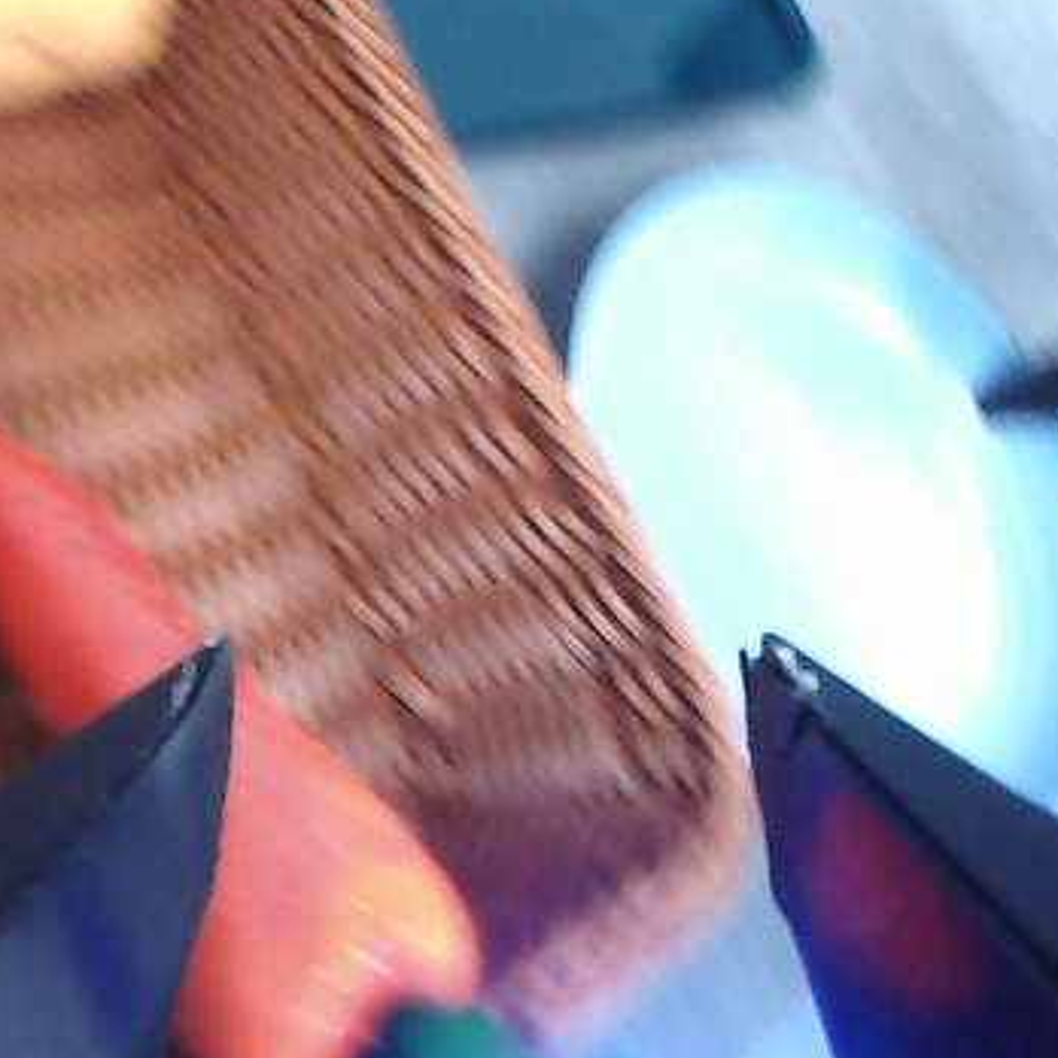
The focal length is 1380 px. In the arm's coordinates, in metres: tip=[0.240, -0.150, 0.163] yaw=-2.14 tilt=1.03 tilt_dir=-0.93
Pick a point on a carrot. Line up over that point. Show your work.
Carrot: at (332, 922)
Going straight down, the gripper lands at: (64, 964)
Error right in the image ≈ -0.029 m (as if seen from straight overhead; perspective puts the point's pixel right of the landing spot)
Error up in the image ≈ -0.031 m (as if seen from straight overhead; perspective puts the point's pixel above the landing spot)
Image right, in the arm's axes = (cos(yaw), sin(yaw)) = (cos(-2.14), sin(-2.14)) = (-0.539, -0.842)
Image up, in the arm's axes = (-sin(yaw), cos(yaw)) = (0.842, -0.539)
Move = error right × image right + error up × image up = -0.029 × (-0.539, -0.842) + (-0.031) × (0.842, -0.539) = (-0.010, 0.041) m
Goal = tip + move = (0.240, -0.150) + (-0.010, 0.041) = (0.230, -0.109) m
Distance to move = √((-0.010)² + 0.041²) = 0.042 m
Lined up before moving (within 0.02 m)? 0.042 ≥ 0.02, so no
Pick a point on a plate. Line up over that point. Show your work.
Plate: at (779, 351)
Going straight down, the gripper lands at: (64, 964)
Error right in the image ≈ 0.187 m
Error up in the image ≈ 0.194 m
Image right, in the arm's axes = (cos(yaw), sin(yaw)) = (cos(-2.14), sin(-2.14)) = (-0.539, -0.842)
Image up, in the arm's axes = (-sin(yaw), cos(yaw)) = (0.842, -0.539)
Move = error right × image right + error up × image up = 0.187 × (-0.539, -0.842) + 0.194 × (0.842, -0.539) = (0.063, -0.262) m
Goal = tip + move = (0.240, -0.150) + (0.063, -0.262) = (0.303, -0.412) m
Distance to move = √(0.063² + (-0.262)²) = 0.269 m
Lined up before moving (within 0.02 m)? 0.269 ≥ 0.02, so no
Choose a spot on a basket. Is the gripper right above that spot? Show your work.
Basket: at (217, 281)
Going straight down, the gripper lands at: (64, 964)
Error right in the image ≈ 0.007 m
Error up in the image ≈ 0.145 m
Image right, in the arm's axes = (cos(yaw), sin(yaw)) = (cos(-2.14), sin(-2.14)) = (-0.539, -0.842)
Image up, in the arm's axes = (-sin(yaw), cos(yaw)) = (0.842, -0.539)
Move = error right × image right + error up × image up = 0.007 × (-0.539, -0.842) + 0.145 × (0.842, -0.539) = (0.118, -0.084) m
Goal = tip + move = (0.240, -0.150) + (0.118, -0.084) = (0.358, -0.234) m
Distance to move = √(0.118² + (-0.084)²) = 0.145 m
Lined up (within 0.02 m)? 0.145 ≥ 0.02, so no
